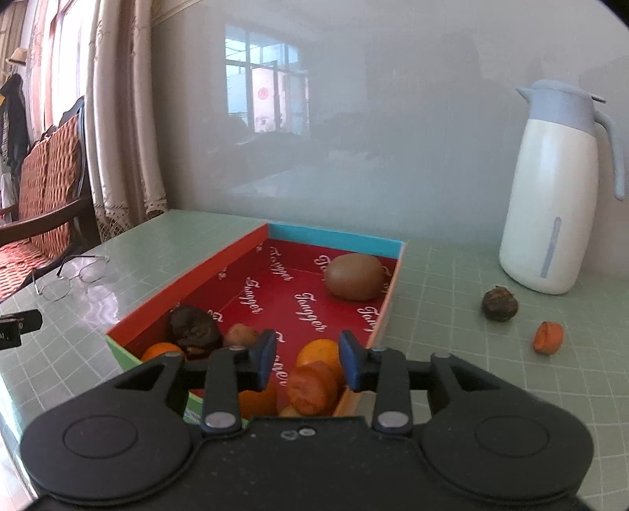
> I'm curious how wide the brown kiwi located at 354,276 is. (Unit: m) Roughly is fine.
From the image, the width of the brown kiwi located at 354,276 is estimated at 0.06 m.
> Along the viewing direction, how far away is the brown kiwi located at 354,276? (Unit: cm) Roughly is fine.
The distance from the camera to the brown kiwi located at 354,276 is 29 cm.
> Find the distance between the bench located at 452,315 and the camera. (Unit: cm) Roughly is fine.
The depth of the bench located at 452,315 is 27 cm.
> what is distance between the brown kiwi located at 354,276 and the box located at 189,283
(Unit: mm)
The distance from the brown kiwi located at 354,276 to the box located at 189,283 is 156 mm.
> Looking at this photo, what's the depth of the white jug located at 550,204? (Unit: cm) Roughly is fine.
Relative to the camera, the white jug located at 550,204 sits at a depth of 25 cm.
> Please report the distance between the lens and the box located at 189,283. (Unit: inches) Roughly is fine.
The box located at 189,283 has a depth from the camera of 10 in.
